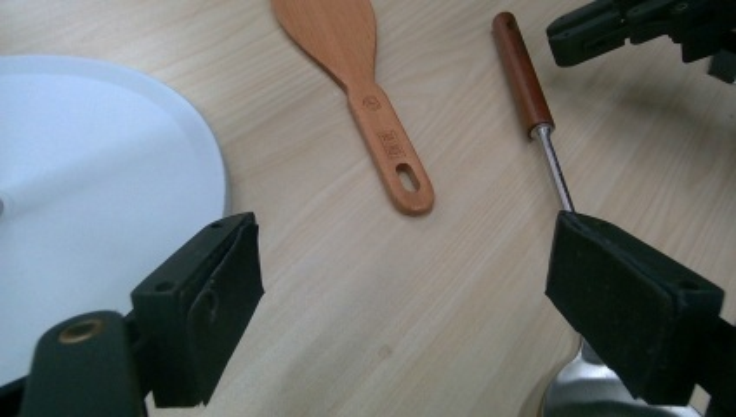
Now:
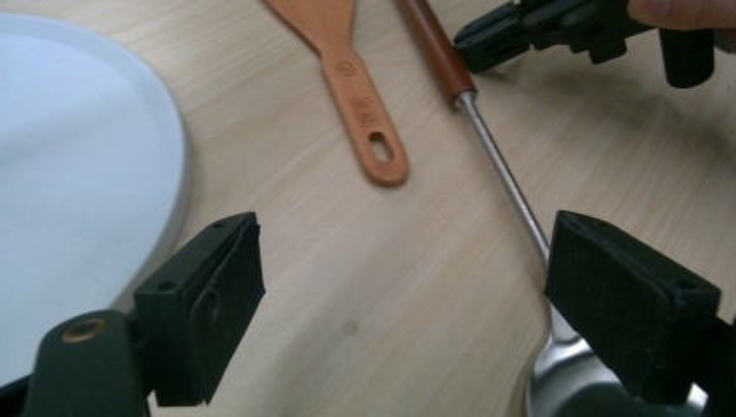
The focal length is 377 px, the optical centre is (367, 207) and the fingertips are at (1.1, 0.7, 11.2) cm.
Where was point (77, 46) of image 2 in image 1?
[123, 85]
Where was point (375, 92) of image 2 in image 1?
[400, 125]
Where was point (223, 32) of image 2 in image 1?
[254, 68]
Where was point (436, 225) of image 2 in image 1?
[462, 251]
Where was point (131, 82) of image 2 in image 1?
[172, 118]
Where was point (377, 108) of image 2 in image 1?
[402, 140]
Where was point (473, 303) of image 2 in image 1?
[500, 326]
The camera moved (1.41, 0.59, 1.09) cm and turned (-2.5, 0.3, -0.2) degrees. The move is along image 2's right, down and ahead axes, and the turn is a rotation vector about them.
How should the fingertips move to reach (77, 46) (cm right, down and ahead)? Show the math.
Match in image 1: (123, 85)
Lens distortion: small
Without the rotation = (123, 85) rotated by (2.5, -0.3, 0.2) degrees = (117, 65)
Disparity in x = 117 - 77 = 40 px
Pixels from centre = 117 - 367 = -250 px
Depth = (focal length * move right - pixels from centre * move ahead) / disparity = (377 * 1.41 - (-250) * 1.09) / 40 = (531.57 - (-272.5)) / 40 = 804.07 / 40 = 20.1 cm
Right of the camera: about -15.7 cm
Down from the camera: about -8.7 cm
Offset = (right, down, depth) - fingertips = (-15.7, -8.7, 20.1) - (1.1, 0.7, 11.2) = (-16.8, -9.4, 8.9) cm
Between the fingers? no
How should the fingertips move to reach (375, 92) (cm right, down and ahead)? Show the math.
Match in image 1: (400, 125)
Lens distortion: small
Without the rotation = (400, 125) rotated by (2.5, -0.3, 0.2) degrees = (399, 108)
Disparity in x = 399 - 375 = 24 px
Pixels from centre = 399 - 367 = 32 px
Depth = (focal length * move right - pixels from centre * move ahead) / disparity = (377 * 1.41 - 32 * 1.09) / 24 = (531.57 - 34.88) / 24 = 496.69 / 24 = 20.7 cm
Right of the camera = (x - centre x) * depth / focal length = (375 - 367) * 20.7 / 377 = 0.4 cm
Down from the camera = (y - centre y) * depth / focal length = (92 - 207) * 20.7 / 377 = -6.3 cm
Offset = (right, down, depth) - fingertips = (0.4, -6.3, 20.7) - (1.1, 0.7, 11.2) = (-0.7, -7.0, 9.5) cm
Between the fingers? no
